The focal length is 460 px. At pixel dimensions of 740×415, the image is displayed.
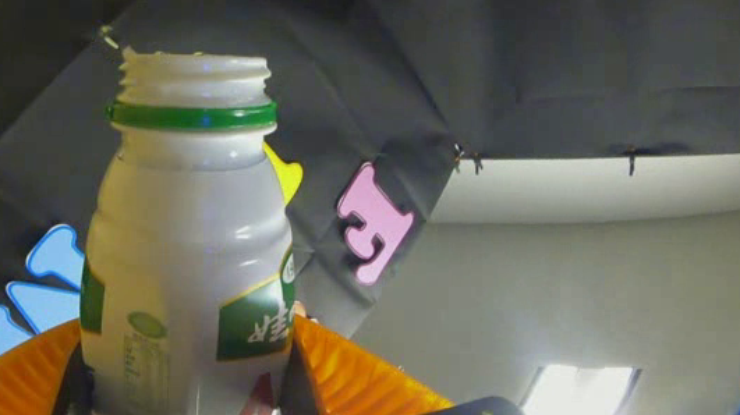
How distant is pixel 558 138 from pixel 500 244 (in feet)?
4.04

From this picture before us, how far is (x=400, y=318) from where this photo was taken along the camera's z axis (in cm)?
233.0

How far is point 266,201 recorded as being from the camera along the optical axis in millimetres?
100

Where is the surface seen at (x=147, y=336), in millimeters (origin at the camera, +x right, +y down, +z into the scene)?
(-46, 35, 89)

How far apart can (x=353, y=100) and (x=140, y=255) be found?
4.050ft

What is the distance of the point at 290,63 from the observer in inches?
41.37

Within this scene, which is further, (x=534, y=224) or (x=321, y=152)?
(x=534, y=224)

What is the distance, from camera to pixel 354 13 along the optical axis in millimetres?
1255

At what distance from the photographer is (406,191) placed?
1.55m

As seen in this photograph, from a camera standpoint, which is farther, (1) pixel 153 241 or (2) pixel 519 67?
(2) pixel 519 67

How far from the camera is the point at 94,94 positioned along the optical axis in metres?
0.66

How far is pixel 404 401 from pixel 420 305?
237.1 cm

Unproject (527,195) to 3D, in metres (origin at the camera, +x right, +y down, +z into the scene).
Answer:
(0.934, -0.042, 2.573)

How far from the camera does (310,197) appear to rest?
115.7cm

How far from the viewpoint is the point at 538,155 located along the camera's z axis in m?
1.74

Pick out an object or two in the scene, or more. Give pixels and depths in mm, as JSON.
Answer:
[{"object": "bottle", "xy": [188, 287], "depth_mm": 88}]

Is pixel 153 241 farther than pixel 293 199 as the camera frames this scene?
No

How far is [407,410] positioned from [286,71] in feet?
3.45
